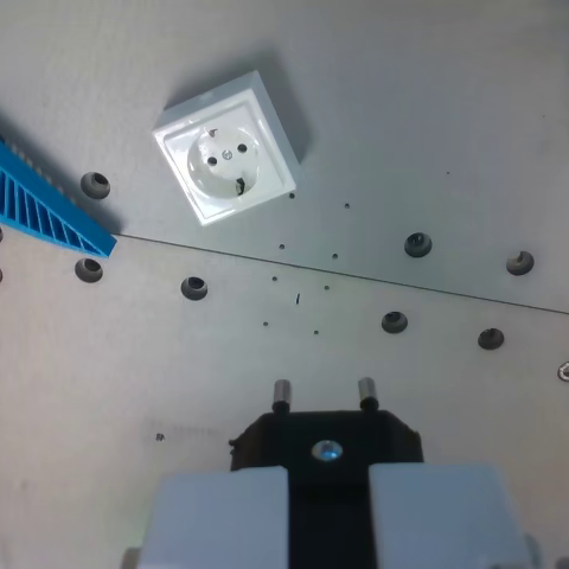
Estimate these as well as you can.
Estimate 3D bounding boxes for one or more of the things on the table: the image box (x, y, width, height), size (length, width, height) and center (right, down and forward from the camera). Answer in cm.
1. white power socket: [153, 71, 146, 154]; [6.2, 6.2, 5.1]; [-3.0, -8.1, 42.0] cm

